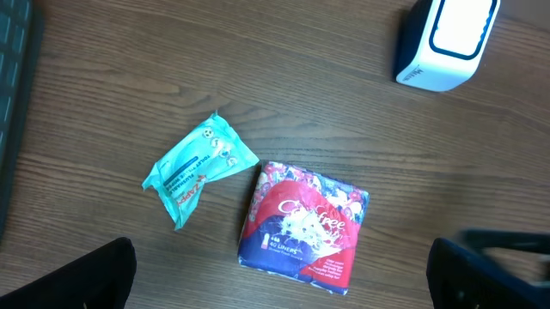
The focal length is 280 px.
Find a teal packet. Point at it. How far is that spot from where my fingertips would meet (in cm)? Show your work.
Where the fingertips would meet: at (273, 253), depth: about 9.5 cm
Teal packet: at (210, 154), depth: about 32.8 cm
Forward = object depth - fingertip depth = 32.8 - 9.5 = 23.3 cm
Right of the fingertips: about -7.5 cm
Down from the fingertips: about -3.4 cm
Straight-line distance = sqrt(forward^2 + right^2 + down^2) = sqrt(23.3^2 + (-7.5)^2 + (-3.4)^2) = 24.7 cm
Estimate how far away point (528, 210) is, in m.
0.428
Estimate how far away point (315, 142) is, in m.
0.379
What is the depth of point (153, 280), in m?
0.330
